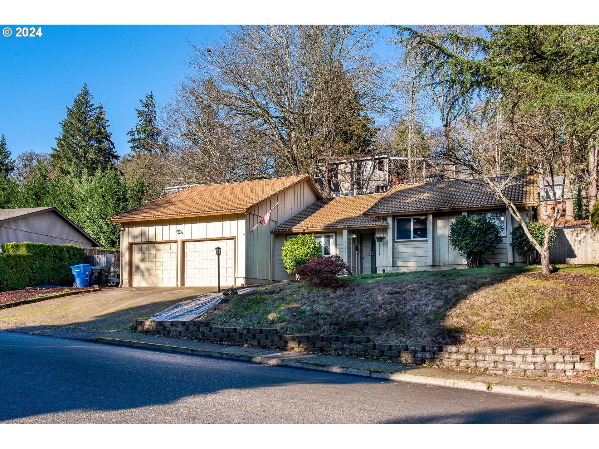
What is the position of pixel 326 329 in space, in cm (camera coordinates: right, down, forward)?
(71, 273, 1243)

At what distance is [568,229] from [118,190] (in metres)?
26.7

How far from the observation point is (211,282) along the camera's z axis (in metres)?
21.3

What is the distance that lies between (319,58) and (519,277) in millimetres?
22342

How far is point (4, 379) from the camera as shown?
23.0 feet

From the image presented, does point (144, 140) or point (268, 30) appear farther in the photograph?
point (144, 140)

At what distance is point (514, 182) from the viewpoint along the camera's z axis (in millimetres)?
20703

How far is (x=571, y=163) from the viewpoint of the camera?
1576 centimetres

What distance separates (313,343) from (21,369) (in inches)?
243

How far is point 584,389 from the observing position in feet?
26.6

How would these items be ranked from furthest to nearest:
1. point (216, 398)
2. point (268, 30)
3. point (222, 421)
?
point (268, 30)
point (216, 398)
point (222, 421)

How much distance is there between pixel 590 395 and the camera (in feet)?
25.1

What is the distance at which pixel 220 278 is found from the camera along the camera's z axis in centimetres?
2109

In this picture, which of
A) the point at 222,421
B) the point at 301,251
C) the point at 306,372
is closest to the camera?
the point at 222,421

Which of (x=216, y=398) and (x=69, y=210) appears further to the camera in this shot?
(x=69, y=210)

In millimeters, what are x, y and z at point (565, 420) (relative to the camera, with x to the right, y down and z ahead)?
(3432, 2523, 6184)

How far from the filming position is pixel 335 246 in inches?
888

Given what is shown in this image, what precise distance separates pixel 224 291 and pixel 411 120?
21116 millimetres

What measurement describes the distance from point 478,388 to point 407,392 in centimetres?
164

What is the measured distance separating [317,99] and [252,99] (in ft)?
14.1

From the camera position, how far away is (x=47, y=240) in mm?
30125

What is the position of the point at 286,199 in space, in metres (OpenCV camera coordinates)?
(-0.66, -1.27, 24.55)

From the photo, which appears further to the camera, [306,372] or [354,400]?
[306,372]
